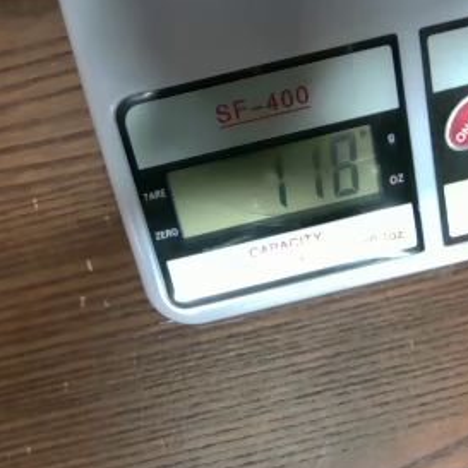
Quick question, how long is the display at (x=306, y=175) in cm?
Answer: Approx. 5.1 cm.
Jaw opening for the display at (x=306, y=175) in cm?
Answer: Approx. 1.7 cm.
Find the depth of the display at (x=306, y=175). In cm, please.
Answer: Approx. 13.9 cm.
